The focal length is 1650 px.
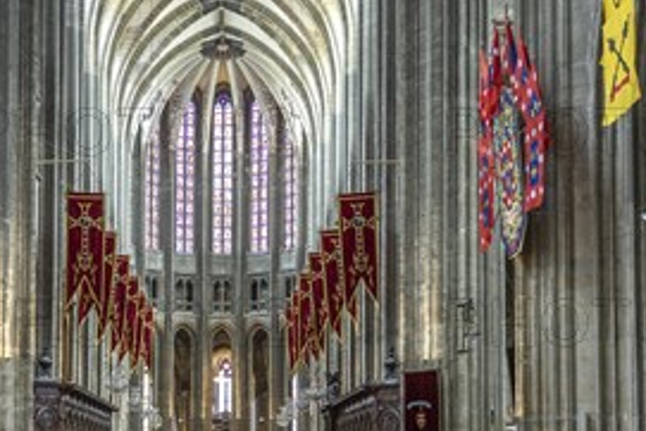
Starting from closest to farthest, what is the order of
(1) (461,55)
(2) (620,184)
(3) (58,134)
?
(2) (620,184), (1) (461,55), (3) (58,134)

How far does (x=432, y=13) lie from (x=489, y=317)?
9.56m

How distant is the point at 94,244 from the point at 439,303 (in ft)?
32.3

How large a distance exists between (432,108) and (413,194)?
4.08 meters

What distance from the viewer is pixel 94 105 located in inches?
2851

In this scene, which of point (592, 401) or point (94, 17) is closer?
point (592, 401)

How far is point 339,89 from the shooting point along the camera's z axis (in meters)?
76.0

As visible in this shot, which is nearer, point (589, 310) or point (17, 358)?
point (589, 310)

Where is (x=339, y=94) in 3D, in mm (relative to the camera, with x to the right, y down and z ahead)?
(760, -5588, 75952)

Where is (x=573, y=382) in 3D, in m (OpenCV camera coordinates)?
(4.44, 2.97, 29.75)

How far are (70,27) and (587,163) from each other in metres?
35.7

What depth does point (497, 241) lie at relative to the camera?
41.8m

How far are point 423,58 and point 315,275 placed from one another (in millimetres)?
9576

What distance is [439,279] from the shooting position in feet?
152

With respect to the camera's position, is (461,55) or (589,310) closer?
(589,310)

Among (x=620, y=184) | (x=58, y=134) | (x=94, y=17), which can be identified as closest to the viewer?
(x=620, y=184)

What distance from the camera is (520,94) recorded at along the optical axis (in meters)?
29.9

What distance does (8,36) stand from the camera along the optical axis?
4691 cm

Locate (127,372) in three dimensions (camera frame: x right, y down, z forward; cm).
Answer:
(-895, 721, 7519)

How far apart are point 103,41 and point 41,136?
2398 cm

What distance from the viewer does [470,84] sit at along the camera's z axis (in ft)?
147

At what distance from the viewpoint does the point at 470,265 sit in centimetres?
4351

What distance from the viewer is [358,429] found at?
190 ft
